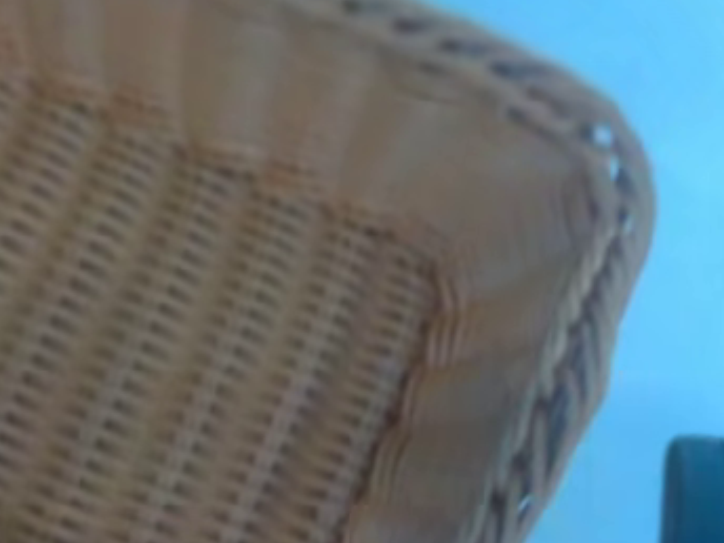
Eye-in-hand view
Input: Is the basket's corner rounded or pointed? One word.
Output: Rounded
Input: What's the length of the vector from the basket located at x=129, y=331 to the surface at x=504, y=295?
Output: 4 inches.
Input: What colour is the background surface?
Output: The background surface is light blue.
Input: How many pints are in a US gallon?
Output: There are 8 US pints in a US gallon.
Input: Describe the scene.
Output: A brown woven basket fills most of the view, with one rounded corner and a braided rim visible. It appears empty in the part that can be seen and sits against a plain light blue surface. A dark object, probably part of the gripper, pokes in at the lower right edge.
